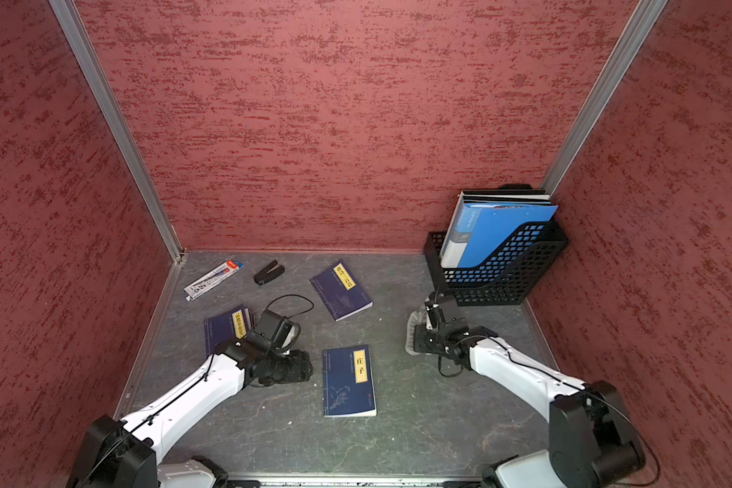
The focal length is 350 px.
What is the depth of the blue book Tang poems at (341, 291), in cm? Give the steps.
Actual span ≈ 12.9 cm
Edge pixels: (324, 302), (358, 280)
Span in the image = √((358 − 324)² + (302 − 280)²) = 40 px
Depth = focal length × actual span ÷ span in the image = 350 × 12.9 ÷ 40 = 112.9 cm
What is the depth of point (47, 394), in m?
0.70
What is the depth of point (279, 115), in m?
0.89
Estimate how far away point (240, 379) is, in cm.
56.6
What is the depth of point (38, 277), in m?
0.67
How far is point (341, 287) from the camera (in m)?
1.12
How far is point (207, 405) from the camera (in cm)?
51.8
